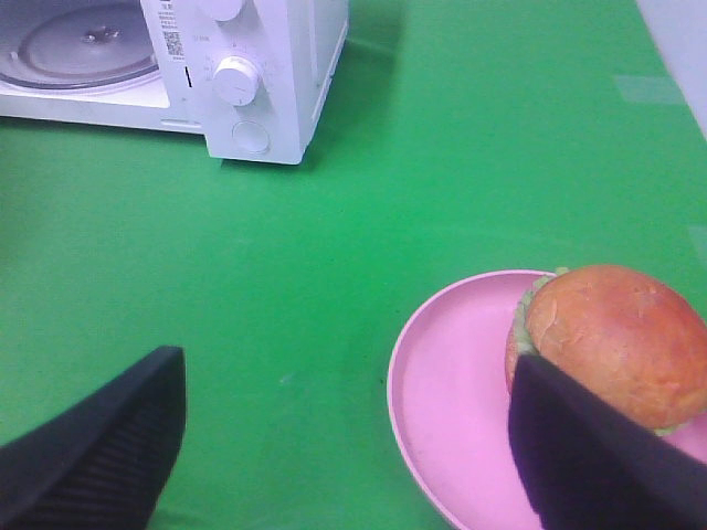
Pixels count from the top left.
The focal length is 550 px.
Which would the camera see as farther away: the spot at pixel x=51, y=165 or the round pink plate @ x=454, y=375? The spot at pixel x=51, y=165, I'd say.
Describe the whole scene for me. A burger with an orange-brown bun sits on a pink plate on a green surface. A white appliance with round knobs stands at the top left, and two dark, blurry gripper fingers reach in from the bottom.
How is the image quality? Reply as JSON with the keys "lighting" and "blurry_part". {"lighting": "bright and even", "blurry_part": "the dark shapes at the bottom"}
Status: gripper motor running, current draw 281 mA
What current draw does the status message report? 281 mA
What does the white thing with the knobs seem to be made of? It seems to be made of plastic.
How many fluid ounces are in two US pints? 32 fluid ounces
